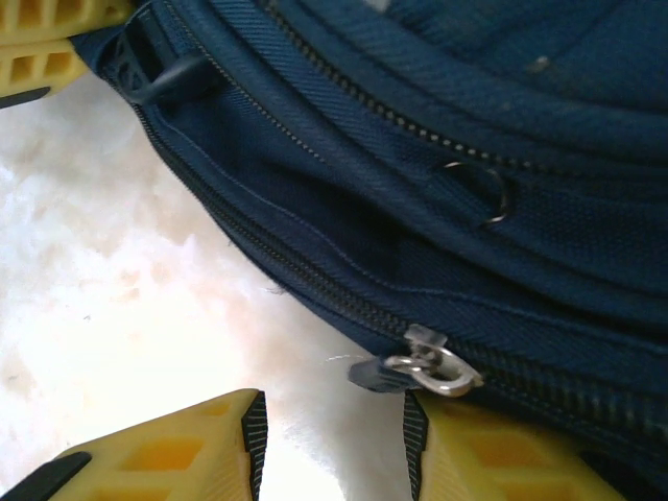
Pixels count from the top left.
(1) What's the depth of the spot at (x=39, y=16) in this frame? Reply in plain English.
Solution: I'd say 117 mm.
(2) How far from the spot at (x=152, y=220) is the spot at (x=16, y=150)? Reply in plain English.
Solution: That's roughly 112 mm.
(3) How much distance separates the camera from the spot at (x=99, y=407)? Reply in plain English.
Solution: It's about 158 mm away.
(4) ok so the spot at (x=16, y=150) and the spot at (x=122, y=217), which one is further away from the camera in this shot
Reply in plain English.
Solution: The spot at (x=16, y=150) sits farther back.
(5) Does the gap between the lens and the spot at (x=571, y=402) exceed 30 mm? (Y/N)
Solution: Y
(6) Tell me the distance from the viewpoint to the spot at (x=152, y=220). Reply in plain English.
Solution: I'd estimate 169 mm.
